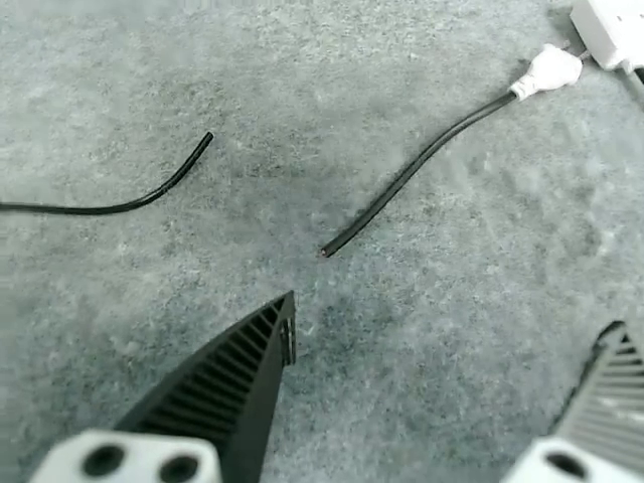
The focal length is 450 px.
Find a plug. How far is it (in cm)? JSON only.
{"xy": [555, 69], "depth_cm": 23.5}
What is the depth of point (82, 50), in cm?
29.9
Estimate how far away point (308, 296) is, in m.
0.20
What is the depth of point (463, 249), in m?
0.20
